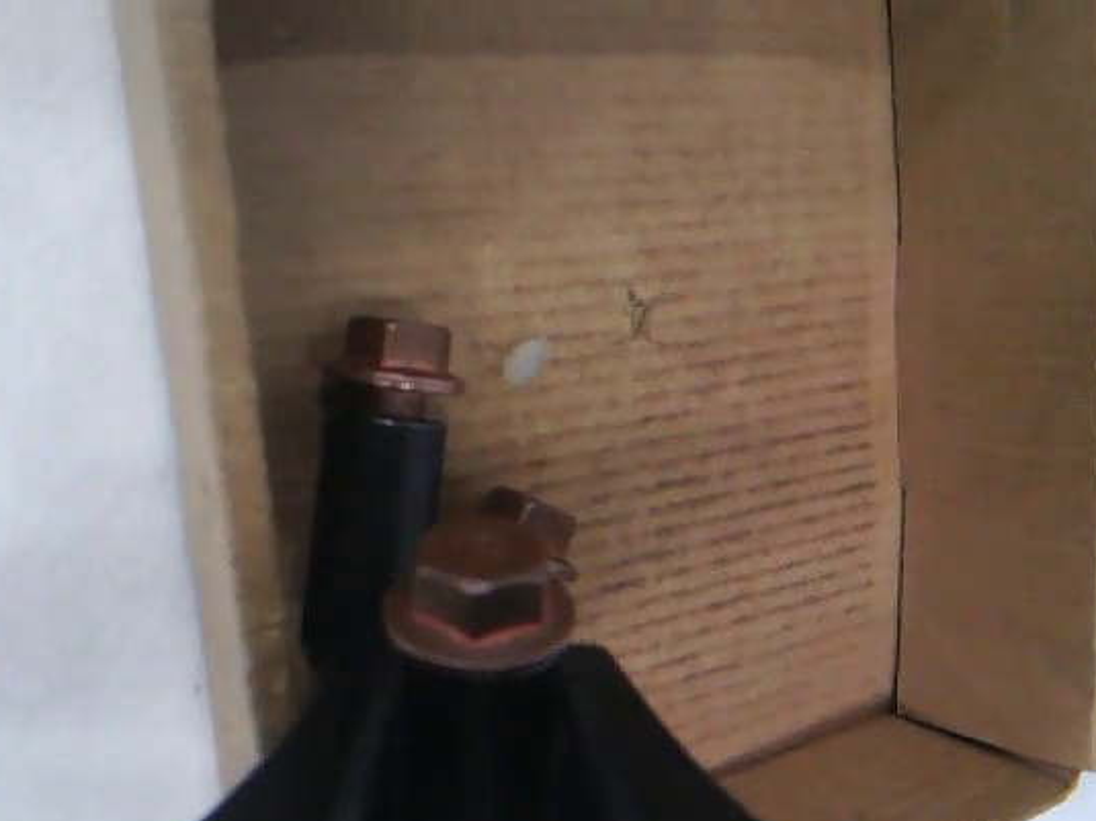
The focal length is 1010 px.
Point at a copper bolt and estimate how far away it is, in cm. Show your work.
Position in the image: (394, 357)
Edge pixels: (335, 360), (453, 375)
Apparent span = √((453 - 335)² + (375 - 360)²) = 119 px
Physical span ≈ 1.7 cm
Distance from the camera = focal length · physical span / apparent span = 1010 · 1.7 / 119 = 14.4 cm
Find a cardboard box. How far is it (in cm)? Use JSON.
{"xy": [799, 236], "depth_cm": 19.6}
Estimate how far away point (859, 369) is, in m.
0.206
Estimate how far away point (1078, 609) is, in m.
0.185
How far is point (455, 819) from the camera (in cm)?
10.7
